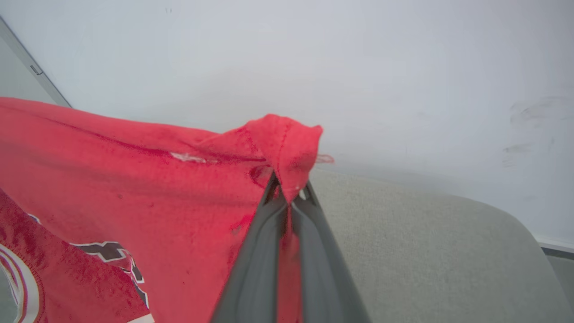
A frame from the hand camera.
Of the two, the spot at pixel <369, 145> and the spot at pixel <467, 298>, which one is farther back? The spot at pixel <369, 145>
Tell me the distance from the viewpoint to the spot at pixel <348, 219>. 363 mm
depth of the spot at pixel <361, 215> 369 mm
